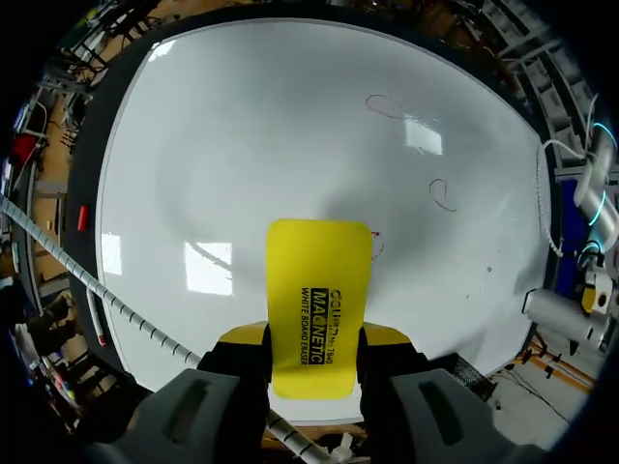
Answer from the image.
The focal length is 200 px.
> How far apart are the eraser at (318, 290) and the spot at (269, 179) in real space, point to point?
About 127mm
> Tell me the distance from the viewpoint to the eraser at (318, 290).
About 88mm
> Would you say the spot at (281, 345) is behind the whiteboard at (241, 145), depth-wise, from the camera's view? Reply YES or NO.
NO
> From this vantage point, how far off is the spot at (383, 203)?
About 190mm
> Estimate depth: the spot at (334, 332).
About 88mm
> I'm checking: the spot at (158, 211) further than 70mm from the camera? Reply YES or NO.
YES
